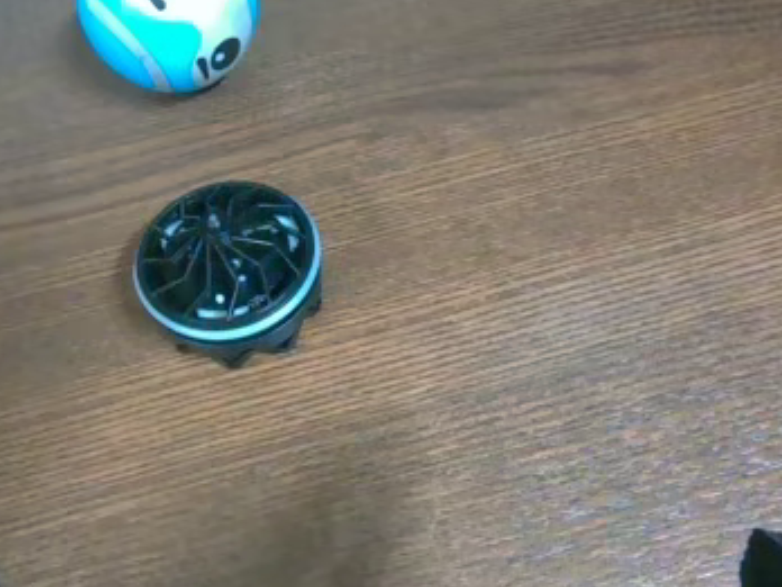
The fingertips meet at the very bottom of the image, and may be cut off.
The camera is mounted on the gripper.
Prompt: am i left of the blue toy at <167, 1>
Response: No

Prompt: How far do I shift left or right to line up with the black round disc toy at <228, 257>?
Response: The lateral offset of the black round disc toy at <228, 257> from the gripper fingertips is 3.4 centimeters left.

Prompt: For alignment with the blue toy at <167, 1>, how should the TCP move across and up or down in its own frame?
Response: The in-plane displacement from the gripper axis to the blue toy at <167, 1> amounts to 5.7 centimeters left and 6.5 centimeters up.

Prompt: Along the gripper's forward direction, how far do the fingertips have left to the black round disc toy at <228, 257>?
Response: In the gripper's forward direction, the gap from the tips to the black round disc toy at <228, 257> measures 11.7 centimeters.

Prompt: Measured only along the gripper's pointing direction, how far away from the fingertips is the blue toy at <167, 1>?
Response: Projected onto the approach axis, the distance from the fingertips to the blue toy at <167, 1> comes to 17.3 centimeters.

